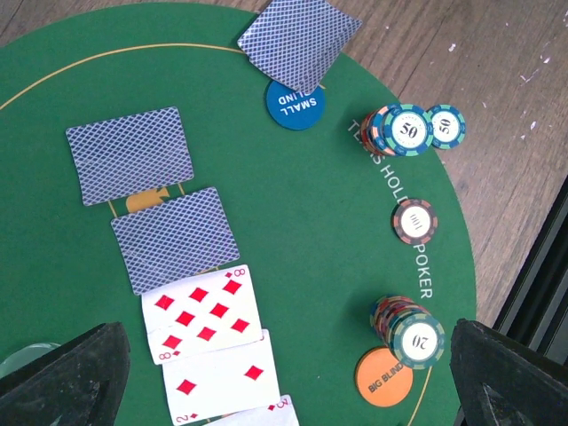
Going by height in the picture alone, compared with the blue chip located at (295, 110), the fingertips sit lower.
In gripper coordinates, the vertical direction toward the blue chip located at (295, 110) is up.
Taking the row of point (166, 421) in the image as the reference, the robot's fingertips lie above it.
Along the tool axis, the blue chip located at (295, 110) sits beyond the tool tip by 8.9 inches.
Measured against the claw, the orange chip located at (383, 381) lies right.
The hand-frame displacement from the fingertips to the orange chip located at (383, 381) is 3.1 inches to the right, 6.8 inches down and 5.2 inches forward.
